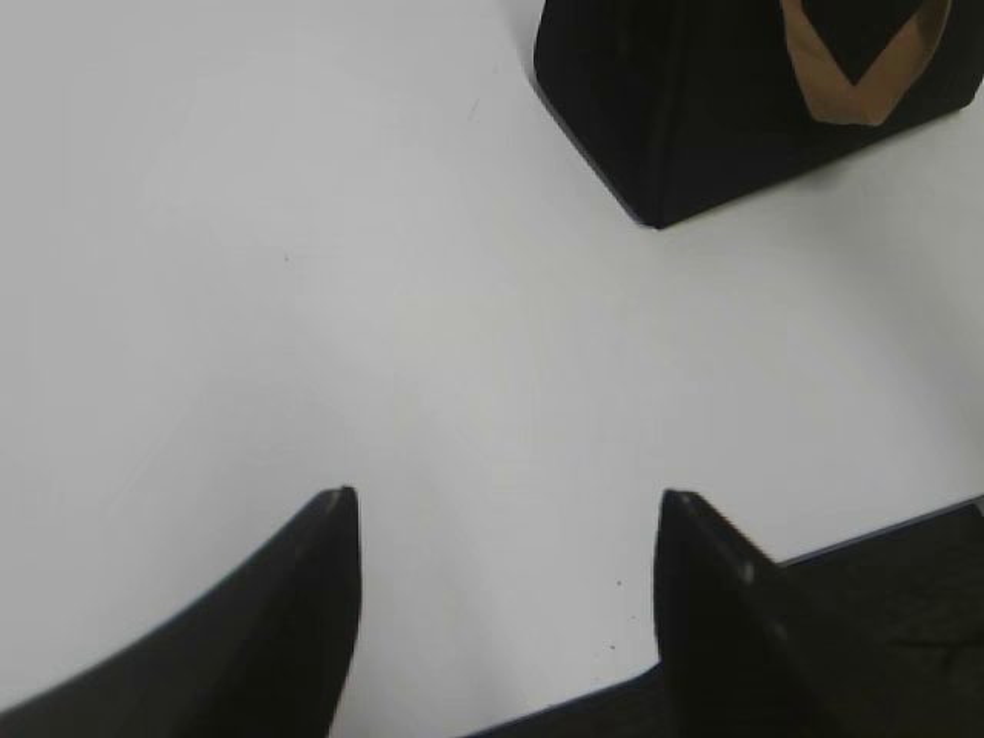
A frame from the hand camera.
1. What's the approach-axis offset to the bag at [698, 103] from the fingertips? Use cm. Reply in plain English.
The bag at [698, 103] lies ahead of the gripper tips, along the gripper axis, by 29.0 centimeters.
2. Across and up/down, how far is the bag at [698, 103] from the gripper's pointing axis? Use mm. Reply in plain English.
The in-plane displacement from the gripper axis to the bag at [698, 103] amounts to 96 millimeters to the right and 52 millimeters up.
